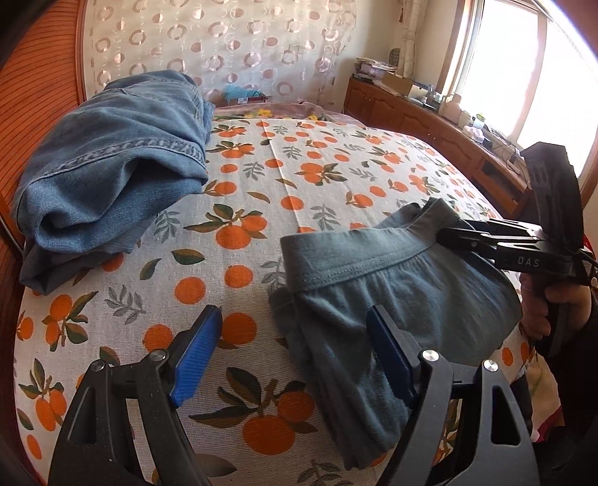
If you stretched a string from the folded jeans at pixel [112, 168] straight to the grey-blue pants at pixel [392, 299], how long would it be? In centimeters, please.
Around 18.1 centimeters, point to point.
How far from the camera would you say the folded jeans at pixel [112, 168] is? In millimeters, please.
Approximately 85 millimeters.
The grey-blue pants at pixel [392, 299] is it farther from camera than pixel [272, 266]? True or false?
false
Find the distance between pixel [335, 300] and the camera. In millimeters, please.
It's 126 millimeters away.
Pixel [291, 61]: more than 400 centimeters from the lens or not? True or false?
false
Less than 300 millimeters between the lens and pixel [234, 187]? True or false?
true
